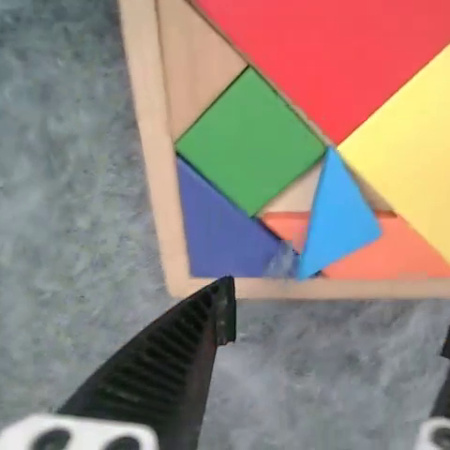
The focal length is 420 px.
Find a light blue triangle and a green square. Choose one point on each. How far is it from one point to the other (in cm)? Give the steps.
Light blue triangle: at (338, 219), depth ≈ 14.7 cm
Green square: at (248, 142), depth ≈ 13.5 cm
Offset across the image ≈ 3.9 cm
Depth offset = 14.7 - 13.5 = 1.2 cm
Straight-line distance = √(offset across the image² + depth offset²) = √(3.9² + 1.2²) = 4.1 cm
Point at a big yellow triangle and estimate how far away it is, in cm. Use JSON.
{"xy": [441, 142], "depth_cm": 13.5}
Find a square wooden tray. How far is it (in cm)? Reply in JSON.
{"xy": [159, 187], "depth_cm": 14.4}
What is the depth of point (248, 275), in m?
0.160
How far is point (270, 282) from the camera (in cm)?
16.2
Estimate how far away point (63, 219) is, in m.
0.160
